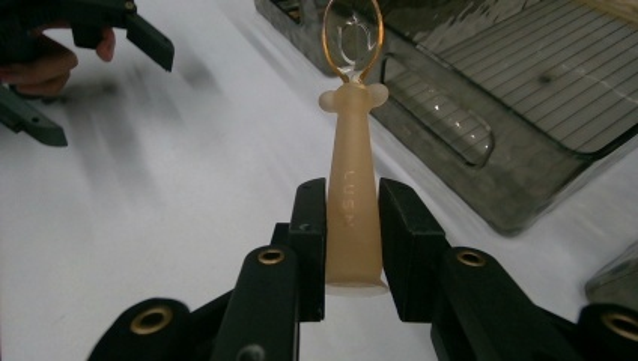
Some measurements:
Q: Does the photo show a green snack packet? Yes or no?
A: No.
Q: From the camera's viewpoint, is the spot at pixel x=379, y=247 closer in than the spot at pixel x=313, y=17? Yes or no?
A: Yes.
Q: Locate the small spoon and estimate the distance from the camera (cm).
A: x=354, y=187, 8.6 centimetres
Q: Give me the depth of the spot at pixel x=209, y=127.
A: Its depth is about 25.9 centimetres.
